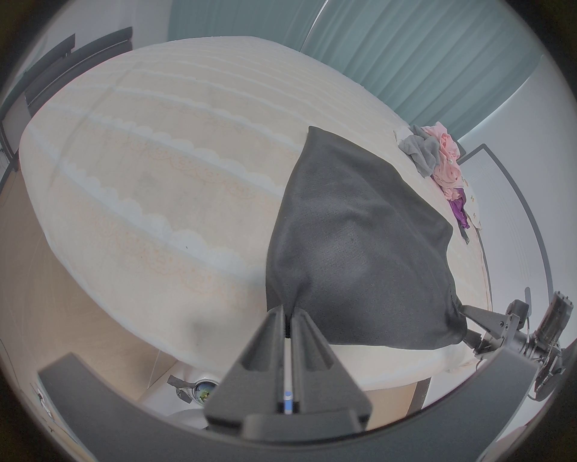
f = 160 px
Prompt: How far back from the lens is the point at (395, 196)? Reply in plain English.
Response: 19.3 centimetres.

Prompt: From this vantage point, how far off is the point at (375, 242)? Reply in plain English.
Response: Around 15.3 centimetres.

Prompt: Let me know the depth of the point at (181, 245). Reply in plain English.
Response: Roughly 9.2 centimetres from the viewpoint.

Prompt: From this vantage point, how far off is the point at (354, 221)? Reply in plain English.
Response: Roughly 14.9 centimetres.

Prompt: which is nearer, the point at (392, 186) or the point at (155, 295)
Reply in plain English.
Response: The point at (155, 295) is nearer.

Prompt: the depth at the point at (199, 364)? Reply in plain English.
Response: Its depth is about 7.2 centimetres.

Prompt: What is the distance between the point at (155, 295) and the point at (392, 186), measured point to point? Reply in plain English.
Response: I get 27.6 centimetres.

